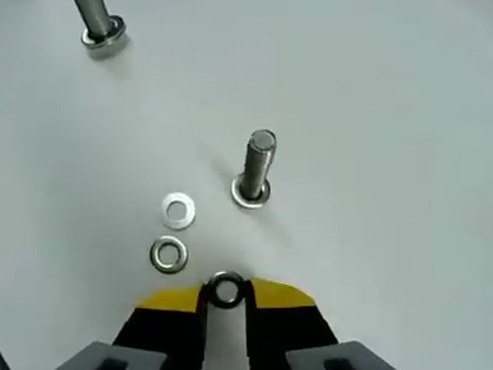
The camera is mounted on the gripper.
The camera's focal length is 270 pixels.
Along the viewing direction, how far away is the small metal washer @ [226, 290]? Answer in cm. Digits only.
12.3
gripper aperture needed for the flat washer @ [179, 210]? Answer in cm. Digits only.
1.8
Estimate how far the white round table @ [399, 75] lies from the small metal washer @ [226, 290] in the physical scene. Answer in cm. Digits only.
20.4
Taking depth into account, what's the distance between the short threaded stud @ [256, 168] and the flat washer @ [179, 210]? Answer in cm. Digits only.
5.6
